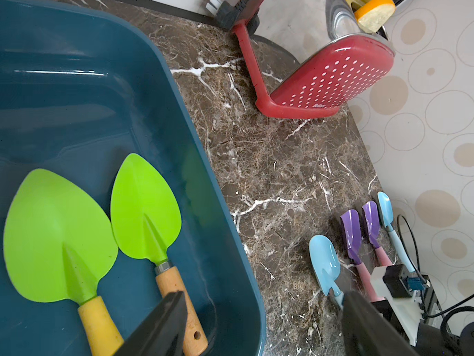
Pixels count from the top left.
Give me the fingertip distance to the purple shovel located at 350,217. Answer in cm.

44

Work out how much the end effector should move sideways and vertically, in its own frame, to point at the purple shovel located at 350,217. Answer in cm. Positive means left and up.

[-18, -22]

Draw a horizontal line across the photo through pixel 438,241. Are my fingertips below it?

yes

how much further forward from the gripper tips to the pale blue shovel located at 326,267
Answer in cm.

24

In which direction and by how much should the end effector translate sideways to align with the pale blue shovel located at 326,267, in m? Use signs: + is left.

-0.11

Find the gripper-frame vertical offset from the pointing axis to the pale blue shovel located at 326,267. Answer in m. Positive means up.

-0.24

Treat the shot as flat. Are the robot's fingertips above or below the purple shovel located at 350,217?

below

